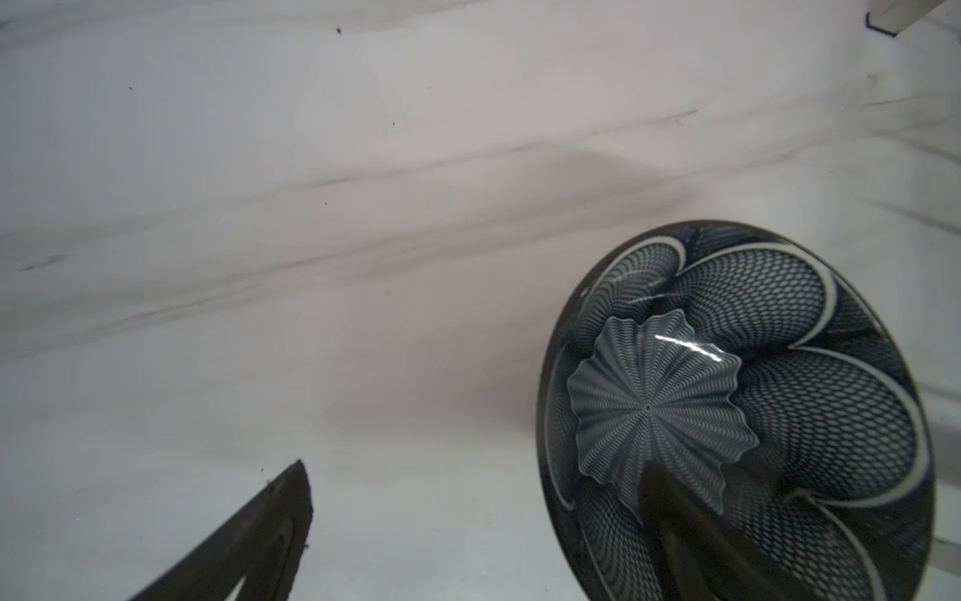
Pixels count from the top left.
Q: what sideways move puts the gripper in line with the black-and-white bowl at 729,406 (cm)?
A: 9.6 cm right to line up with the black-and-white bowl at 729,406.
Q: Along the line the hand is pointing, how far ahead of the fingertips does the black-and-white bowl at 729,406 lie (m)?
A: Roughly 0.034 m ahead of the tips.
